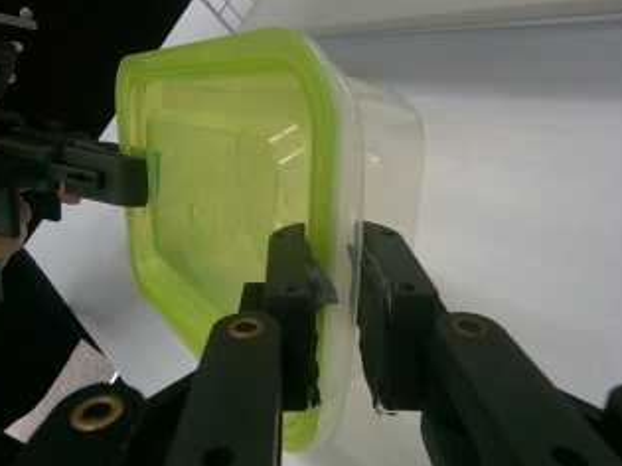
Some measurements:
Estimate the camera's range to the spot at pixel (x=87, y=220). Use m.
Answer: ~0.441 m
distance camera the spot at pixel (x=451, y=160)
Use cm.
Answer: ~22.9 cm
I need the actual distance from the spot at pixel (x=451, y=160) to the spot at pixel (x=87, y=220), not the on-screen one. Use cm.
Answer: ~37.5 cm
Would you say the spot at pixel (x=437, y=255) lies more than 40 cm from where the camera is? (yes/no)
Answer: No
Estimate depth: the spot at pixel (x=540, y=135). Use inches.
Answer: ~8.2 in
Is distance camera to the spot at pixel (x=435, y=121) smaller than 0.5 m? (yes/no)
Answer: Yes
